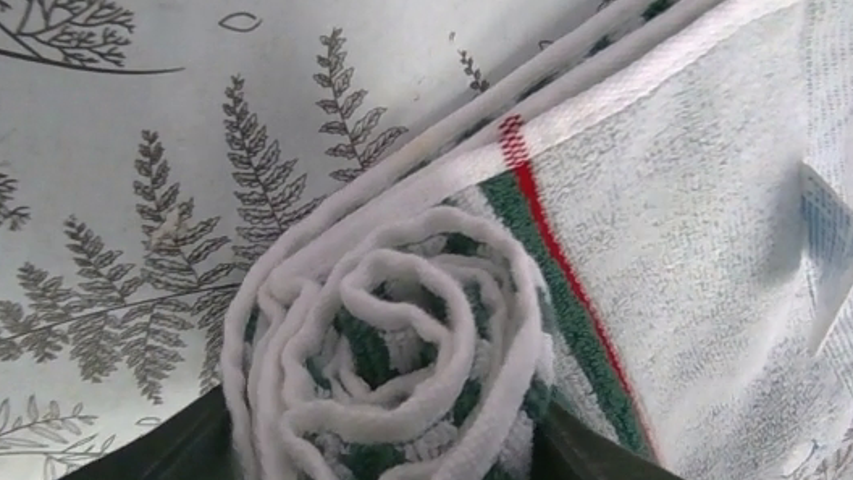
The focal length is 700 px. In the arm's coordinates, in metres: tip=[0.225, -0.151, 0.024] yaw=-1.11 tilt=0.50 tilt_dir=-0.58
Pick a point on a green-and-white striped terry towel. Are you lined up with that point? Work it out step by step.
Green-and-white striped terry towel: pixel (396, 393)
Where the gripper would land: (377, 392)
Gap right in the image ≈ -0.007 m, ignoring height (the point only appears right of the landing spot because of the viewpoint)
Gap up in the image ≈ 0.026 m
Image right, in the arm's axes = (cos(yaw), sin(yaw)) = (cos(-1.11), sin(-1.11)) = (0.445, -0.896)
Image up, in the arm's axes = (-sin(yaw), cos(yaw)) = (0.896, 0.445)
Move = gap right * image right + gap up * image up = -0.007 * (0.445, -0.896) + 0.026 * (0.896, 0.445) = (0.020, 0.018) m
Goal = tip + move = (0.225, -0.151) + (0.020, 0.018) = (0.245, -0.133) m
Length of the move = sqrt(0.020^2 + 0.018^2) = 0.027 m
Lined up (within 0.02 m)? 0.027 >= 0.02, so no
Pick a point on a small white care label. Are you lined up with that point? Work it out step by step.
Small white care label: pixel (832, 230)
Where the gripper would land: (377, 392)
Gap right in the image ≈ 0.148 m
Gap up in the image ≈ 0.002 m
Image right, in the arm's axes = (cos(yaw), sin(yaw)) = (cos(-1.11), sin(-1.11)) = (0.445, -0.896)
Image up, in the arm's axes = (-sin(yaw), cos(yaw)) = (0.896, 0.445)
Move = gap right * image right + gap up * image up = 0.148 * (0.445, -0.896) + 0.002 * (0.896, 0.445) = (0.068, -0.132) m
Goal = tip + move = (0.225, -0.151) + (0.068, -0.132) = (0.293, -0.283) m
Length of the move = sqrt(0.068^2 + (-0.132)^2) = 0.148 m
Lined up (within 0.02 m)? 0.148 >= 0.02, so no
